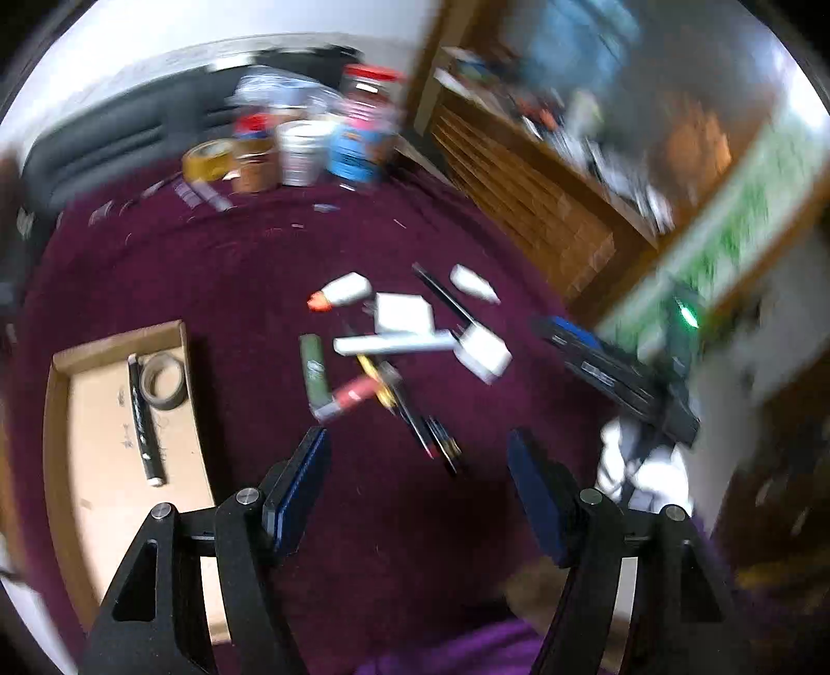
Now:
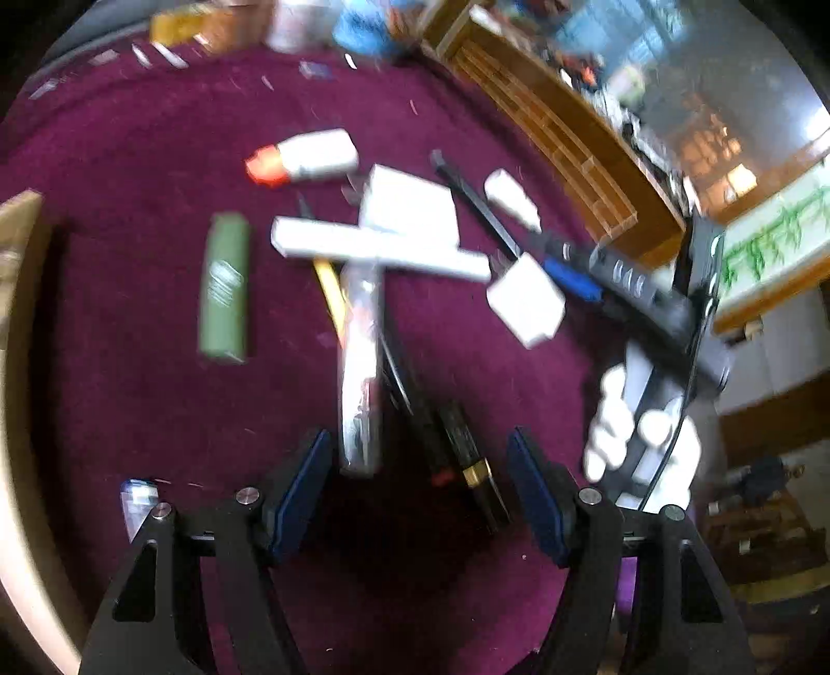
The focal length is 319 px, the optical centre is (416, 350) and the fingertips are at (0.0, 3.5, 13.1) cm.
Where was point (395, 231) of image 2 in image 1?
[396, 331]
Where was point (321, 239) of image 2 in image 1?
[359, 345]
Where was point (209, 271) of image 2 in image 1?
[307, 367]
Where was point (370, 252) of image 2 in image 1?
[385, 345]
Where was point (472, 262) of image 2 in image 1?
[442, 337]
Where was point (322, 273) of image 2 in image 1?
[362, 360]
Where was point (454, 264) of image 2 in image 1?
[431, 341]
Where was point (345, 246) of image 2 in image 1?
[371, 346]
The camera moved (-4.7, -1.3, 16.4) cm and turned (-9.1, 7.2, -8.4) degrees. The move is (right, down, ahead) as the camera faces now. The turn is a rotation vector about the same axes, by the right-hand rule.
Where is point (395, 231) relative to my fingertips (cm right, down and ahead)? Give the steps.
Same point in image 1: (396, 331)
Lens distortion: too large to triangulate
Depth by eye ~ 17.6 cm
Right of the camera ~ -1.2 cm
Down from the camera ~ -6.9 cm
Offset = (right, down, depth) - fingertips = (-1.2, -6.9, 17.6) - (0.0, 3.5, 13.1) = (-1.2, -10.4, 4.5) cm
Is that point where the fingertips would close? no
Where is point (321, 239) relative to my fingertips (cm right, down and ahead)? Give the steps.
Same point in image 1: (359, 345)
Lens distortion: too large to triangulate
Depth by eye ~ 14.2 cm
Right of the camera ~ -4.5 cm
Down from the camera ~ -5.3 cm
Offset = (right, down, depth) - fingertips = (-4.5, -5.3, 14.2) - (0.0, 3.5, 13.1) = (-4.5, -8.8, 1.1) cm
Is that point where the fingertips would close? no
